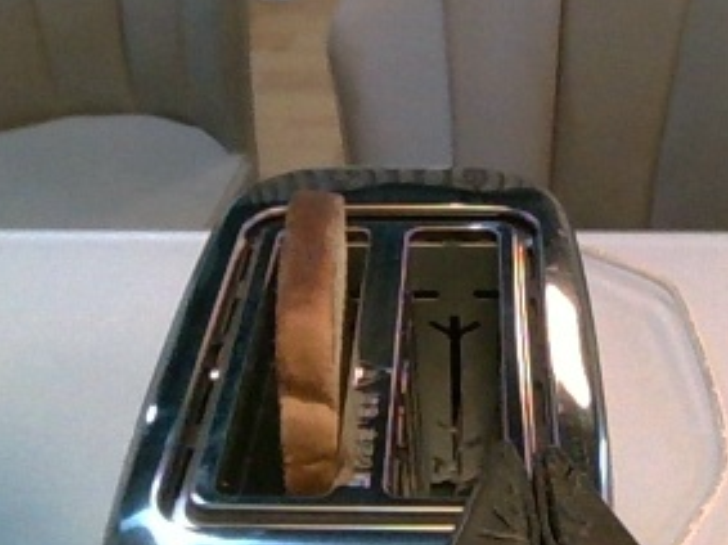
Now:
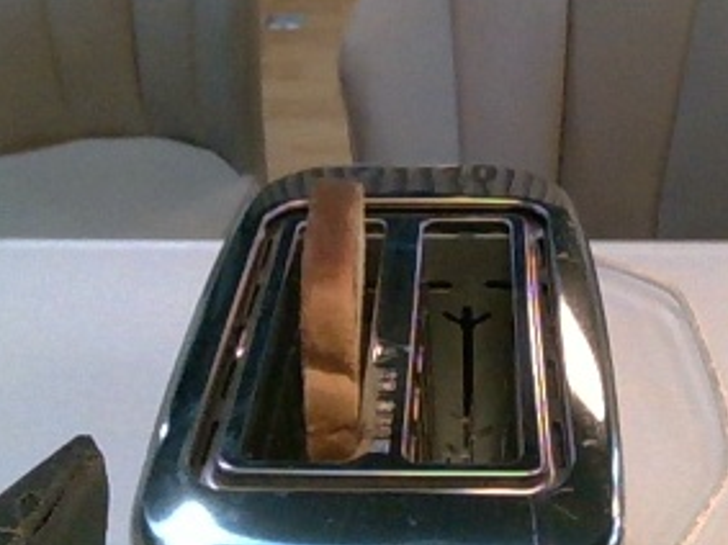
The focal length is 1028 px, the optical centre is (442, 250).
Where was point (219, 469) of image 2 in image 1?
[192, 503]
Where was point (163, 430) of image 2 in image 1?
[134, 459]
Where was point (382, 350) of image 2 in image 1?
[363, 373]
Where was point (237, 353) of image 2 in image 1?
[213, 375]
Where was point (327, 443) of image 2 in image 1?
[306, 473]
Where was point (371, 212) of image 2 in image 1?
[354, 220]
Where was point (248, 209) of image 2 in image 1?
[228, 213]
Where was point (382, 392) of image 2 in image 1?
[363, 418]
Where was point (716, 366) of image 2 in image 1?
[710, 363]
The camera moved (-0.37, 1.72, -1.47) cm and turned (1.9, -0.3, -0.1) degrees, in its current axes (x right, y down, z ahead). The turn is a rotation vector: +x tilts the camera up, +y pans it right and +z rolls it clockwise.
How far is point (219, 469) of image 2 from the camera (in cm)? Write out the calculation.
Match in image 1: (192, 503)
Lens distortion: small
Corrected for the turn = (192, 503) rotated by (-1.9, 0.3, 0.1) degrees = (195, 539)
Parallax in y = 539 - 469 = 70 px
Pixels from centre = 539 - 250 = 289 px
Depth = (focal length * move down - pixels from centre * move ahead) / parallax = (1028 * 1.72 - 289 * (-1.47)) / 70 = (1768.16 - (-424.83)) / 70 = 2192.99 / 70 = 31.3 cm
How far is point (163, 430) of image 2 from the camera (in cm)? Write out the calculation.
Match in image 1: (134, 459)
Lens distortion: small
Corrected for the turn = (134, 459) rotated by (-1.9, 0.3, 0.1) degrees = (137, 494)
Parallax in y = 494 - 430 = 64 px
Pixels from centre = 494 - 250 = 244 px
Depth = (focal length * move down - pixels from centre * move ahead) / parallax = (1028 * 1.72 - 244 * (-1.47)) / 64 = (1768.16 - (-358.68)) / 64 = 2126.84 / 64 = 33.2 cm
